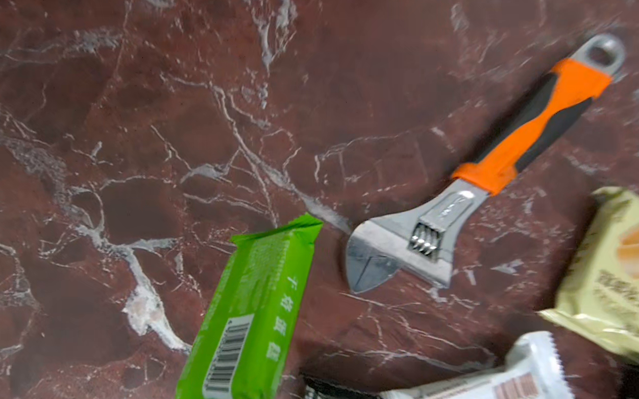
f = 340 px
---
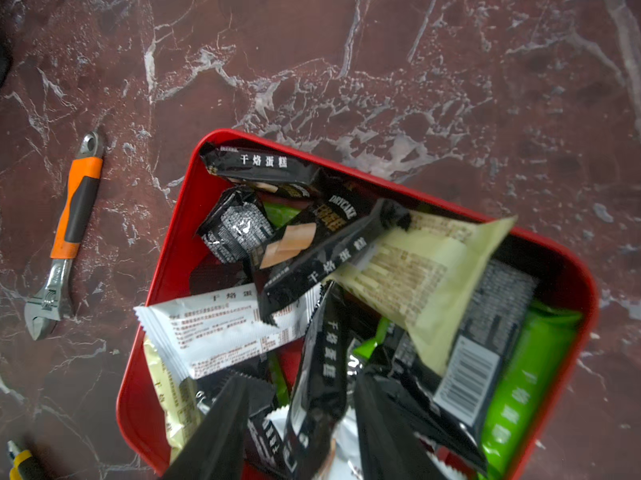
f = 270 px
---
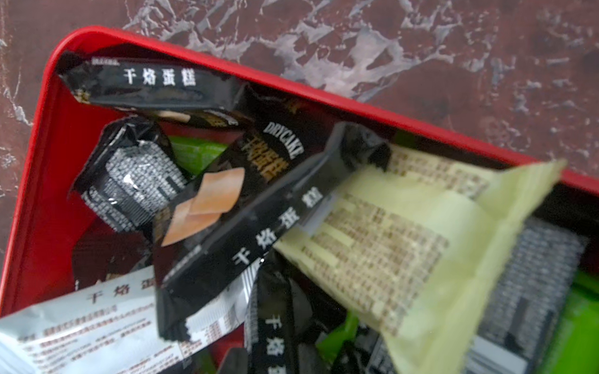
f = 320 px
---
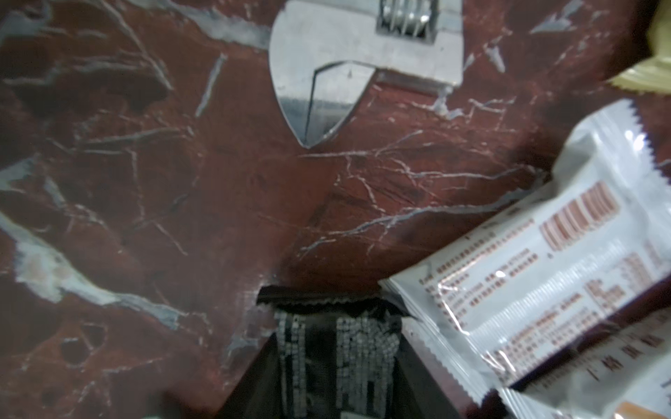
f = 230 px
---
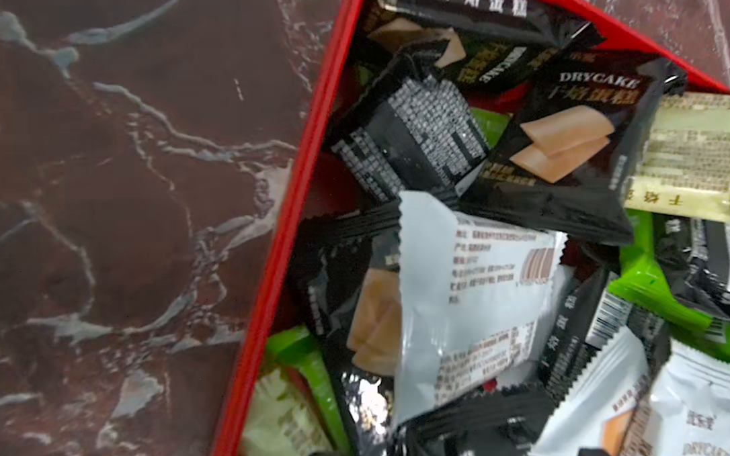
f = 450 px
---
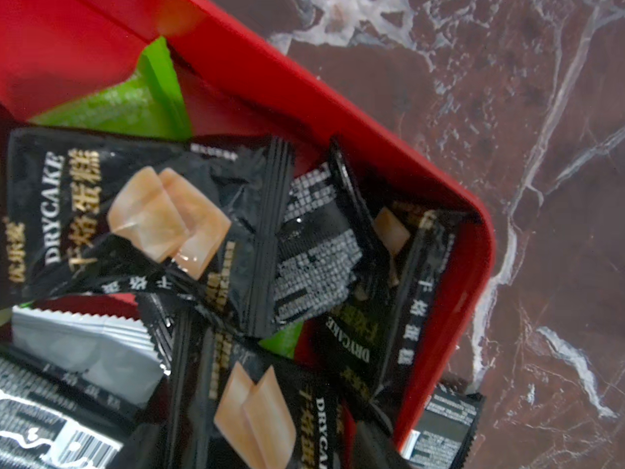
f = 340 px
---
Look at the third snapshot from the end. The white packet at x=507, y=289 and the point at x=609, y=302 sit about 3 cm from each other.
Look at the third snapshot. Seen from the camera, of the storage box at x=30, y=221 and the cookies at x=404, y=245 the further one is the storage box.
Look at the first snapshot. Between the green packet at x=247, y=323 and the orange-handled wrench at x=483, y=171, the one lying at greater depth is the orange-handled wrench.
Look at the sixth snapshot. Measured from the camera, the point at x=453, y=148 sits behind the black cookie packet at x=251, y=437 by 8 cm.
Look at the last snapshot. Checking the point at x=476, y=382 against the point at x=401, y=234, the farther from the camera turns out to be the point at x=476, y=382.
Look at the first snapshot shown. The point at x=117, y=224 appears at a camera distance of 18 cm.
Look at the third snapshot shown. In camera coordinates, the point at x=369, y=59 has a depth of 14 cm.
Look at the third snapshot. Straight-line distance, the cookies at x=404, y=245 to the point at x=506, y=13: 11 cm.
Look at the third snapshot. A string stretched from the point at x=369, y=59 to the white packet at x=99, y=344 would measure 14 cm.
